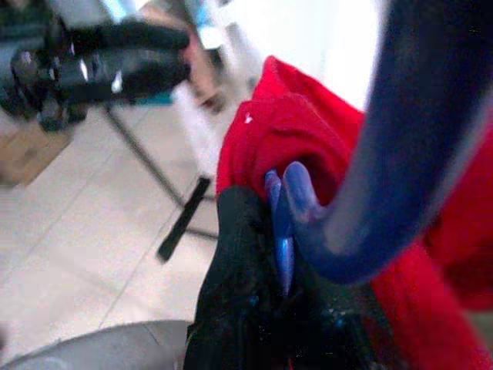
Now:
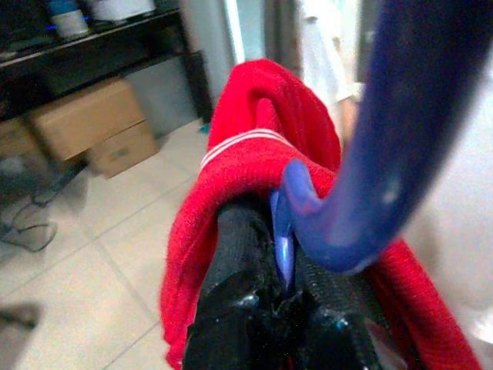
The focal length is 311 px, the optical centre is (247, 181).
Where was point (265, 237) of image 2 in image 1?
on the gripper
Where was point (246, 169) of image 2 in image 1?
moved
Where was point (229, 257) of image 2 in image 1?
on the gripper
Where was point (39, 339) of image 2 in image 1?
[13, 351]
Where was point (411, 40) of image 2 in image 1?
on the gripper
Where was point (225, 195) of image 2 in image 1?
moved
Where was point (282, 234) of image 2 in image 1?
on the gripper
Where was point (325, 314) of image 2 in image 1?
on the gripper
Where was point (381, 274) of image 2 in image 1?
on the gripper
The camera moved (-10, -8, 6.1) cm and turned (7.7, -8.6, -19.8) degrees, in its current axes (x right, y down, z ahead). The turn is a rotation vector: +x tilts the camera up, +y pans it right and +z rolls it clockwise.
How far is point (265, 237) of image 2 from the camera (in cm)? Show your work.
In image 1: it moves with the camera, so can't triangulate
Depth ≈ 7.1 cm
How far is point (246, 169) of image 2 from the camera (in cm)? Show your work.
In image 1: it moved, so can't triangulate
Depth ≈ 8.3 cm
